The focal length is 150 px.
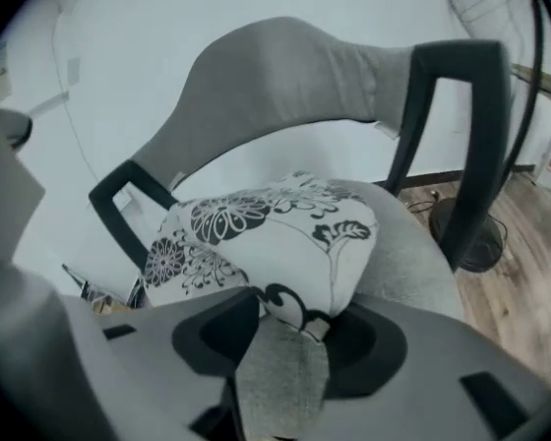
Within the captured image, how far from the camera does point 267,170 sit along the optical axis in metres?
0.767

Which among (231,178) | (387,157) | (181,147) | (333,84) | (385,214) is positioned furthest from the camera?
(231,178)

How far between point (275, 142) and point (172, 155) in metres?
0.494

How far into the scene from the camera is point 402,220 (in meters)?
0.143

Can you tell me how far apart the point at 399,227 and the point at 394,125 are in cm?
15.1

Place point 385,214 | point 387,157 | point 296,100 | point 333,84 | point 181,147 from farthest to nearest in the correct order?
point 387,157
point 181,147
point 296,100
point 333,84
point 385,214

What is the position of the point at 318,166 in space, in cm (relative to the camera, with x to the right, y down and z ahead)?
(21.6, -27.3, 70.5)

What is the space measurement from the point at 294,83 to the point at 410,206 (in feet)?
2.601

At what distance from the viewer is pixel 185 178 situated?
320mm

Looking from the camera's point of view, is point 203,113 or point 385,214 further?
point 203,113

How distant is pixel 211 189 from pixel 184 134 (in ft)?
2.194

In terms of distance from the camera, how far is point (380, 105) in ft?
0.501

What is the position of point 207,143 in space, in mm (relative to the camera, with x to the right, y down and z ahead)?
(-163, -179, 309)

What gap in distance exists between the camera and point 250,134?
0.321 metres

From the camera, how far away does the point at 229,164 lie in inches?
30.42

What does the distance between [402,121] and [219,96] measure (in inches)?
14.00

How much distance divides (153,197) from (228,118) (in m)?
0.241

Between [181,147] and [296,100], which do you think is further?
[181,147]

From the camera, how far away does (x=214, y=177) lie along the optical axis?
0.847m

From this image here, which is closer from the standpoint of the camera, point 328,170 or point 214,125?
point 214,125

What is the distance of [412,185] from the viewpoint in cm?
63.7

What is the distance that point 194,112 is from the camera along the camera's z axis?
26.8 centimetres

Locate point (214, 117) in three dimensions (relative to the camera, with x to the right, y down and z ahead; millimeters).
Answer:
(-142, -232, 286)
